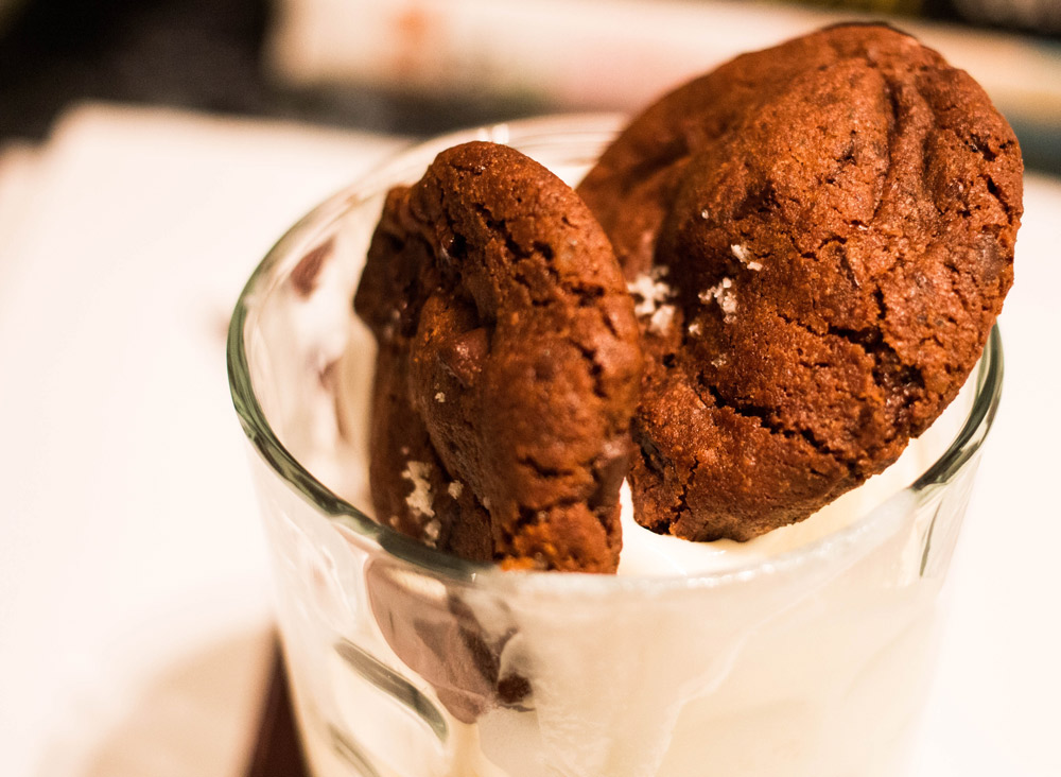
**Question:** Do you know how wide the brown cookie crust @ (804, 268) is?
**Answer:** 2.3 inches or so.

**Question:** What's the z-distance of the brown cookie crust @ (804, 268) from the camera?
**Answer:** Looks like 6.4 inches.

